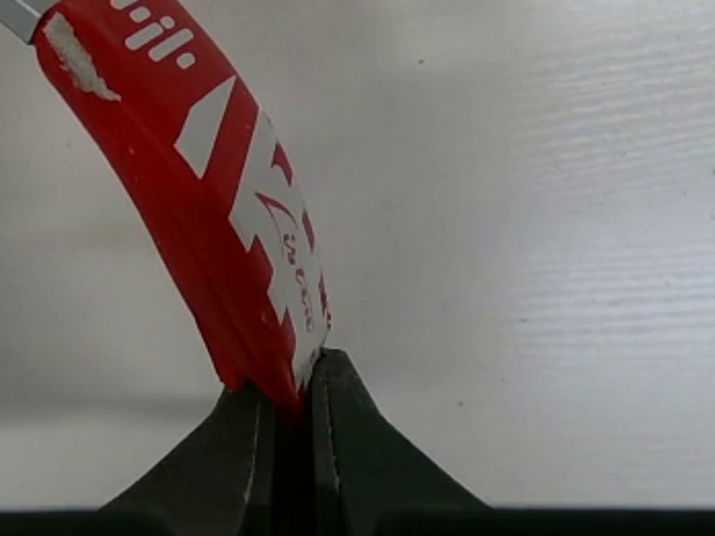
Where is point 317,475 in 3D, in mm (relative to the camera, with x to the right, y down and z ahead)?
(-4, 22, 87)

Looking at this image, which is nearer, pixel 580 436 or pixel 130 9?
pixel 130 9

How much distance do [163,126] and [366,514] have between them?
5.2cm

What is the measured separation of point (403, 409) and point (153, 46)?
21.8 centimetres

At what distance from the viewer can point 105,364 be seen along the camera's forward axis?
1.017ft

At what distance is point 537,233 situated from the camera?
0.881 feet

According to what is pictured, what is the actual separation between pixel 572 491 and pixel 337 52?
0.583 feet

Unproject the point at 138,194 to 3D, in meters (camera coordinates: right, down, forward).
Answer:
(-0.028, -0.009, 0.101)

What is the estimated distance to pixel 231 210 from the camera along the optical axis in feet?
0.340

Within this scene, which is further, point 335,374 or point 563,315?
point 563,315

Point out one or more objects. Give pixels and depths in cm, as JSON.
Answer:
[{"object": "headband", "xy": [192, 132], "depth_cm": 10.1}]

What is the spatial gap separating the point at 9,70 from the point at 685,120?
0.224 metres

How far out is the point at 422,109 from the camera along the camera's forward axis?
0.851 feet

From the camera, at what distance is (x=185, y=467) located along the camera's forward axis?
8.8 cm

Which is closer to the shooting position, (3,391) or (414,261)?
(414,261)

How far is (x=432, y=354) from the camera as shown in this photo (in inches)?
11.38

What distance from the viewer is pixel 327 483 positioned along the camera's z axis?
0.278 ft

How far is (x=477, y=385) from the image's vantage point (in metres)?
0.291
